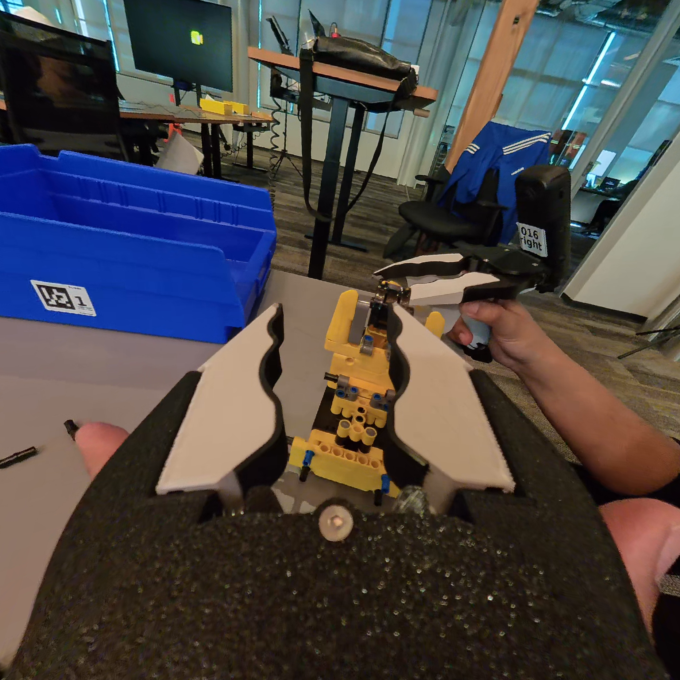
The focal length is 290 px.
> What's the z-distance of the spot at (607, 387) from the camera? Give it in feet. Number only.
5.5
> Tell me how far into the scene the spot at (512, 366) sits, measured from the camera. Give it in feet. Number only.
1.1
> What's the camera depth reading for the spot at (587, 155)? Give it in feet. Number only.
9.1
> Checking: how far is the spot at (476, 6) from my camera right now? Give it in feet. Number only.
13.3
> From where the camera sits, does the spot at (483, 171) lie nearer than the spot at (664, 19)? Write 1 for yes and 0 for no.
1
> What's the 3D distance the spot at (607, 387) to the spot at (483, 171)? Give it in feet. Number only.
4.9
